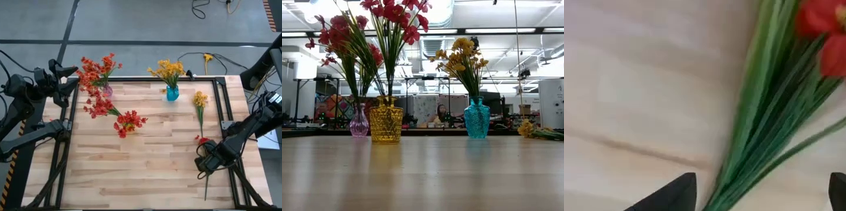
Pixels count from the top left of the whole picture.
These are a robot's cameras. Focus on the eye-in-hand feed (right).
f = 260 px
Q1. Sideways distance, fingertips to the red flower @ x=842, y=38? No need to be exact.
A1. Roughly 3 cm to the right for the red flower @ x=842, y=38.

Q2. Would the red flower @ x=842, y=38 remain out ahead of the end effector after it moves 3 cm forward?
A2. No

